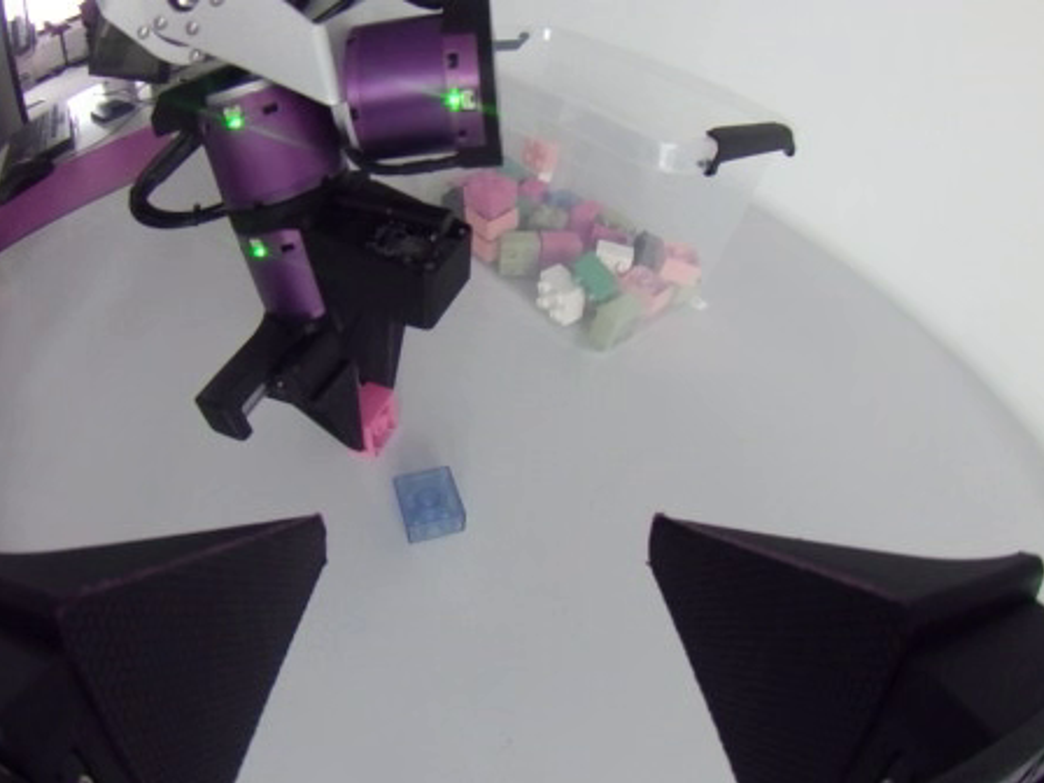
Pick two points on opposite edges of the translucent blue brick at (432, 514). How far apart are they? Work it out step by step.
Physical size ≈ 3.6 cm
Opposite edges: (422, 472), (439, 538)
Apparent size = √((439 - 422)² + (538 - 472)²) = 68 px
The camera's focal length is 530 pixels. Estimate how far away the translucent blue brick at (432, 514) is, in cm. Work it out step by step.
Depth = focal length · physical size / apparent size = 530 · 3.6 / 68 = 28.1 cm
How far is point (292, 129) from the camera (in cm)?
17.1
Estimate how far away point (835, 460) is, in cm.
33.3
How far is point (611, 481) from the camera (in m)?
0.311
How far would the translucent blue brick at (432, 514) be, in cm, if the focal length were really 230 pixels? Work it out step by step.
Depth = focal length · physical size / apparent size = 230 · 3.6 / 68 = 12.2 cm
